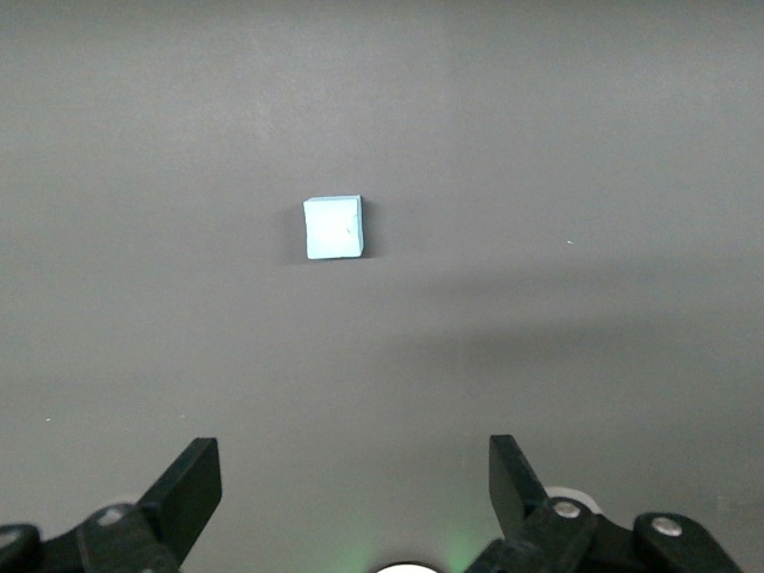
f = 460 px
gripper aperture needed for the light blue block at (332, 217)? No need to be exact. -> 2 inches
